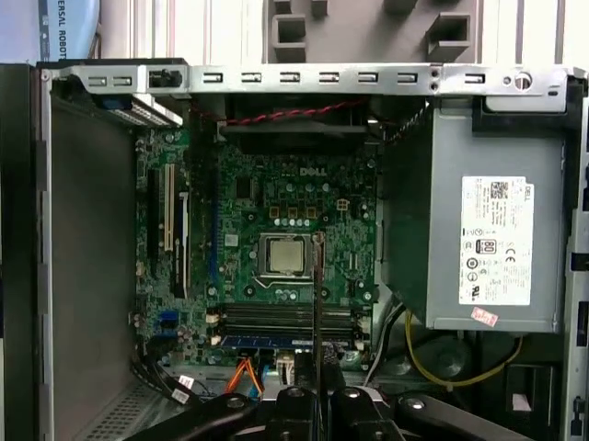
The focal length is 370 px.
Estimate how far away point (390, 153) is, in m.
0.33
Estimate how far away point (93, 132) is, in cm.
30.6
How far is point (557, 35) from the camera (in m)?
0.36
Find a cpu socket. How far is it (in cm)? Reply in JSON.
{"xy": [285, 256], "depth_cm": 36.3}
